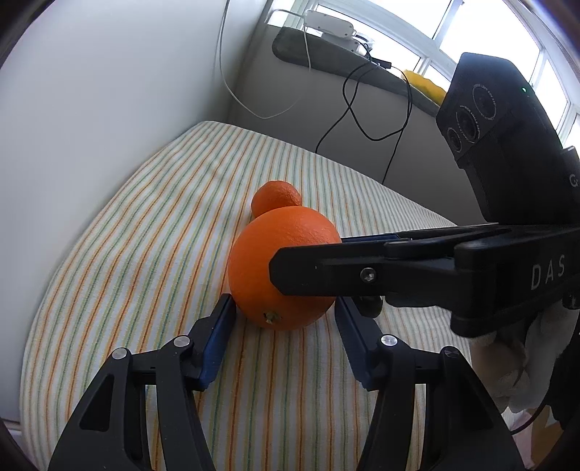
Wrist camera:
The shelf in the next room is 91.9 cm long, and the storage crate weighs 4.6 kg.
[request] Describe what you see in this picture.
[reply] A black gripper reaches over a striped surface toward a round orange object, with a smaller reddish-orange one behind it and cables and windows in the background.
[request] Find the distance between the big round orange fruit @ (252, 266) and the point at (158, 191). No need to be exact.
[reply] About 5 inches
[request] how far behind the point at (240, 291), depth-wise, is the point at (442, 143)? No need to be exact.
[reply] About 13 inches
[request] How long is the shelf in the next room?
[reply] 91.9 cm
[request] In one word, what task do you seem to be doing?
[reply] Grasping
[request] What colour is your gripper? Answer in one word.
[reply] Black
